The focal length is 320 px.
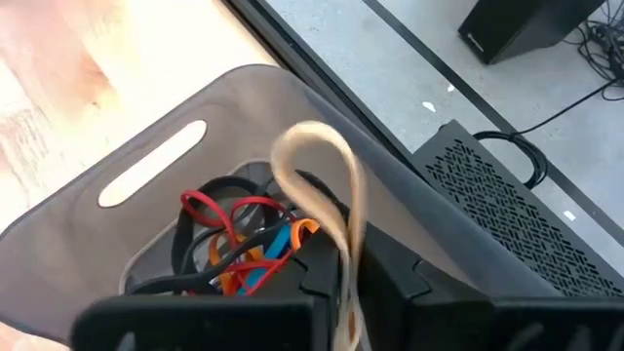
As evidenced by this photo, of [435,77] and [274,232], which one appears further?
[435,77]

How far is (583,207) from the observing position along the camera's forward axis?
1295 millimetres

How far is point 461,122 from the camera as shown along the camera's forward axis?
1364 millimetres

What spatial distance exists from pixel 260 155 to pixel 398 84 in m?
1.31

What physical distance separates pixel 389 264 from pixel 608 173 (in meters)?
1.85

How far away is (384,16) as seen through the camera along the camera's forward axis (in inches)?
61.18

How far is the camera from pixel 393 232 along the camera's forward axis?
0.21 metres

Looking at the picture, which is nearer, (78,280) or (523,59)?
(78,280)

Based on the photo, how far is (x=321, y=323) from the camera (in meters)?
0.04

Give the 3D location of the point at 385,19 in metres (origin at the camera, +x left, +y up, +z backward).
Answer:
(-0.356, 0.783, -1.545)

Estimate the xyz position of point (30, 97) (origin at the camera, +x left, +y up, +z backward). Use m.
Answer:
(0.187, 0.053, -0.206)

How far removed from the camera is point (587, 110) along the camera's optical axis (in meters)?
1.52

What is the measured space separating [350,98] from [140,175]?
145 mm

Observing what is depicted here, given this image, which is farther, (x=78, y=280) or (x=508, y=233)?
(x=508, y=233)

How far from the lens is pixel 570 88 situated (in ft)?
5.15

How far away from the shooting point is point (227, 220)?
15.9cm

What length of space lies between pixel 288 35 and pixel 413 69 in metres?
1.35

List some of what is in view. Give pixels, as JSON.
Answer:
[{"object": "tan band", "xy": [327, 195]}]
